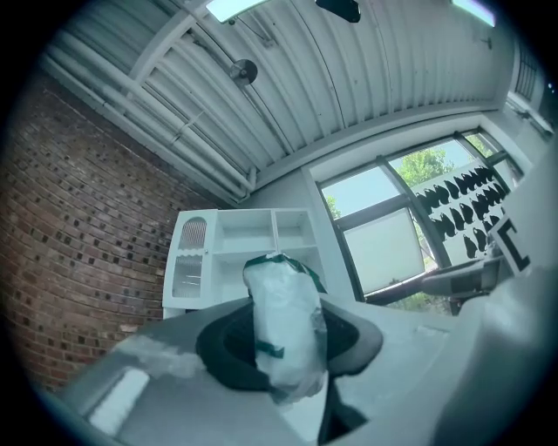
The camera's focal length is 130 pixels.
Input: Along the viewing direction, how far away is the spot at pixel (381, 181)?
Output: 1.36 m.
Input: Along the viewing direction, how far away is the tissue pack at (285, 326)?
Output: 0.07 m.
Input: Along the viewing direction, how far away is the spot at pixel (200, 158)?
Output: 1.12 m.
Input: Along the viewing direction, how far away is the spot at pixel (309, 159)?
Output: 1.50 m.
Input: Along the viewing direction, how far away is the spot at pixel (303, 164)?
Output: 1.57 m.
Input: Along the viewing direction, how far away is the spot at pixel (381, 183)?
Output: 1.35 m.
